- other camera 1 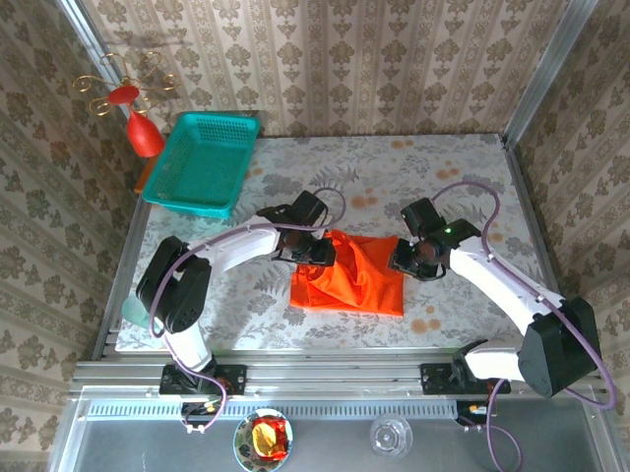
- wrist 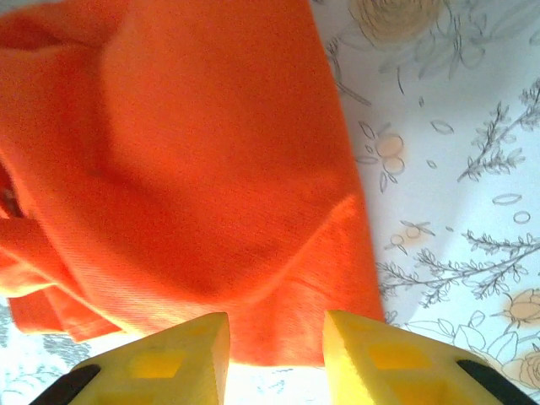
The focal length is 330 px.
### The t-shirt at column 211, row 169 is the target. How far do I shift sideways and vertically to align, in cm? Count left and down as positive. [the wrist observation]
[+2.7, -2.5]

